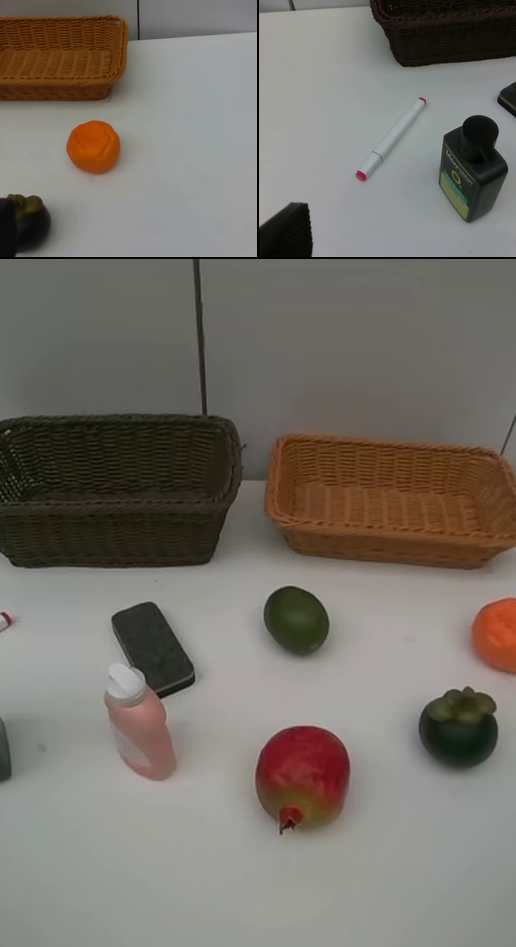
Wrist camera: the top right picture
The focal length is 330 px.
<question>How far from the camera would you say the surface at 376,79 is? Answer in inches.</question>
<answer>20.3 inches.</answer>
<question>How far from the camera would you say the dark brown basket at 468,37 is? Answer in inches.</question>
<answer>18.9 inches.</answer>
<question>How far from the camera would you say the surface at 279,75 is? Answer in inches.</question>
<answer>21.0 inches.</answer>
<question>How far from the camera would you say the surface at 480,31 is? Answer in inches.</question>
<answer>18.7 inches.</answer>
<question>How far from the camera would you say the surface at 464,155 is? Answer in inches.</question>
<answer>12.2 inches.</answer>
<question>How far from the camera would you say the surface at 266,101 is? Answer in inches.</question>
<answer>19.9 inches.</answer>
